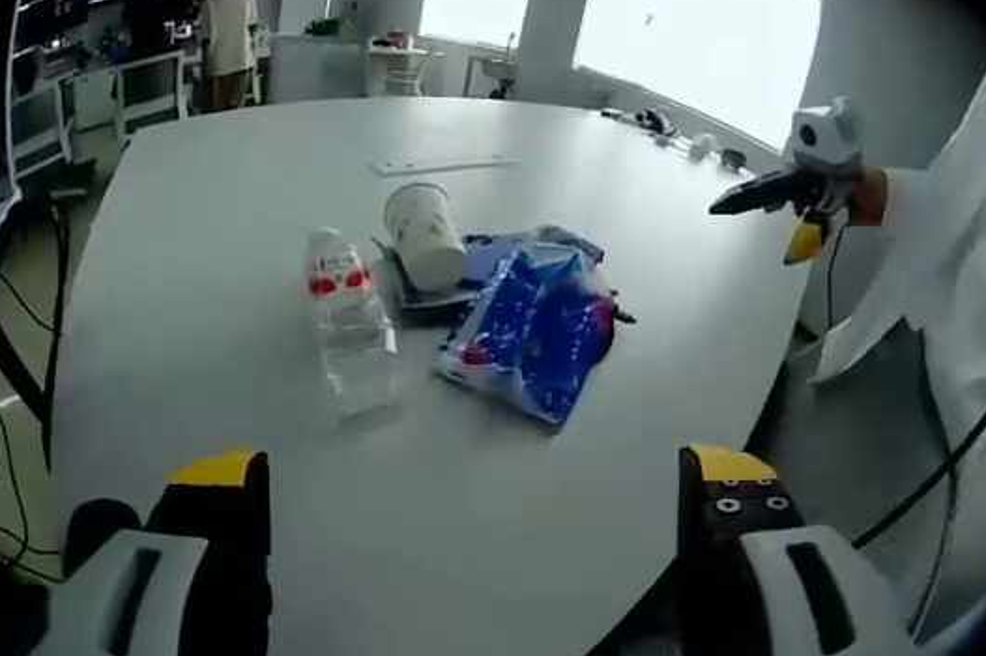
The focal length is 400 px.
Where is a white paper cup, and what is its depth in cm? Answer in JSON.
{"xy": [418, 221], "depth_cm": 32.9}
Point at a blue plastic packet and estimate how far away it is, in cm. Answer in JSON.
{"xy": [530, 337], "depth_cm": 29.1}
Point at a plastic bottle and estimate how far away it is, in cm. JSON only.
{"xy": [352, 324], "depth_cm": 25.0}
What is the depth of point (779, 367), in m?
0.360
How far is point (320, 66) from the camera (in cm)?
140.8
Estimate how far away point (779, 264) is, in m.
0.629
